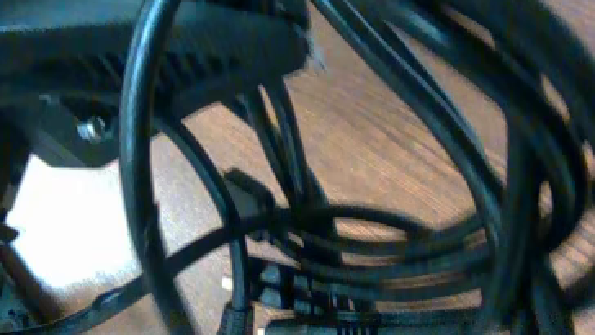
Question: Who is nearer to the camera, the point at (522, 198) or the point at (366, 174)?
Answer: The point at (522, 198).

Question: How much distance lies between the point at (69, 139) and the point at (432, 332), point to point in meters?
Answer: My estimate is 0.110 m.

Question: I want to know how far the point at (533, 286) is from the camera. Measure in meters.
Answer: Looks like 0.103 m.

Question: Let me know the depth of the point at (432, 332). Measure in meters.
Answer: Roughly 0.128 m.

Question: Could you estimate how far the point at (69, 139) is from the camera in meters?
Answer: The camera is 0.146 m from the point at (69, 139).

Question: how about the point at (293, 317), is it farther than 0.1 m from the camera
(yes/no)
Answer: yes

